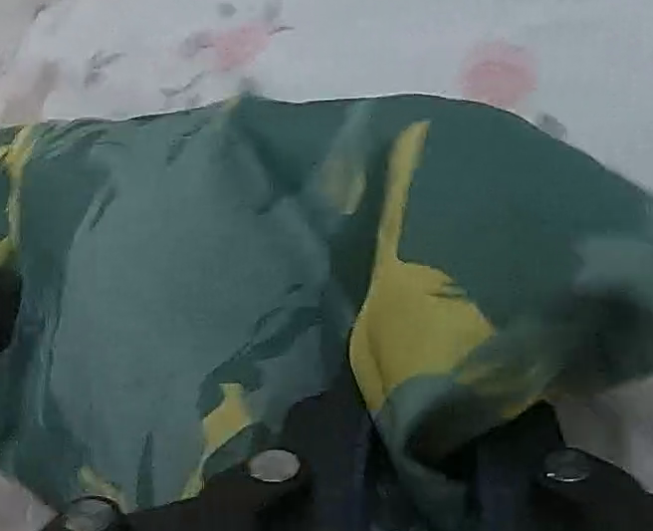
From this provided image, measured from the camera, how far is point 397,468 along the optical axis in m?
0.091

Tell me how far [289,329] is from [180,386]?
0.029 meters

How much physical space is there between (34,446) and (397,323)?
133 millimetres

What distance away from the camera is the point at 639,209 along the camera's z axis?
0.278 ft

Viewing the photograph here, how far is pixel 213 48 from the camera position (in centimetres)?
19.1

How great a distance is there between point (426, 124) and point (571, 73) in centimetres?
4.6

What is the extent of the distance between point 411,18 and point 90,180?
9.6 centimetres

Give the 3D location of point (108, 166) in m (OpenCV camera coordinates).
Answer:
(-0.057, -0.024, 0.151)

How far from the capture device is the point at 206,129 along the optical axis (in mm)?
137

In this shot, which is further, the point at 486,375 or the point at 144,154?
the point at 144,154

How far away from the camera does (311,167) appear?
0.122 m

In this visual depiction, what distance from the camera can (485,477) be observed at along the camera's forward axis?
82 mm

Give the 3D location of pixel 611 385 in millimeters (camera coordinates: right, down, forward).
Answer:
(47, 21, 94)

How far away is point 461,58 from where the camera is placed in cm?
14.2

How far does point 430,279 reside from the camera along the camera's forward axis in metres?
0.092

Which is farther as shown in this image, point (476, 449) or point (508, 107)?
point (508, 107)

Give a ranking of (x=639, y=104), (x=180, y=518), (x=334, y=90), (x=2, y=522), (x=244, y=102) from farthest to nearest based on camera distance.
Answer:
(x=2, y=522) → (x=334, y=90) → (x=244, y=102) → (x=639, y=104) → (x=180, y=518)

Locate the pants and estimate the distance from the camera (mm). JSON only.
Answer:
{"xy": [268, 270], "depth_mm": 121}
